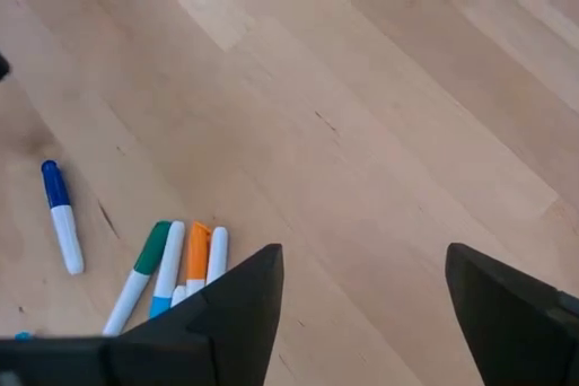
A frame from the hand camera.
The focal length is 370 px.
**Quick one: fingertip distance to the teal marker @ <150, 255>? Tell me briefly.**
Around 7.4 inches to the teal marker @ <150, 255>.

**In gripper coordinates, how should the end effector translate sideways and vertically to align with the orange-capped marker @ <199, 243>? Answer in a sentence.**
Move the gripper 3.8 inches to the left and 2.1 inches down.

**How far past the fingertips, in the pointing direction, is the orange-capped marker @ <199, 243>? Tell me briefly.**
The orange-capped marker @ <199, 243>: 4.8 inches.

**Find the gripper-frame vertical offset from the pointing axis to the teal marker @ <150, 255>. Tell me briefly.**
The gripper should go 2.5 inches down.

